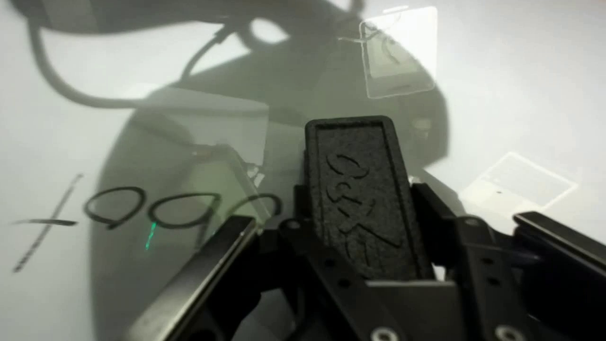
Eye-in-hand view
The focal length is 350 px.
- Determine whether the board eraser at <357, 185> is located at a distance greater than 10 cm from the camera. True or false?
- True
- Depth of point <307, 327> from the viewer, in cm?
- 8.2 cm
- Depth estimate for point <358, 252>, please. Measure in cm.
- 13.6 cm
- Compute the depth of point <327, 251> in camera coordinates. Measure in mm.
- 100 mm
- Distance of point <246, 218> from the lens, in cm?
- 12.3 cm
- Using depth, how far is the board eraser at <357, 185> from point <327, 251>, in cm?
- 6.2 cm
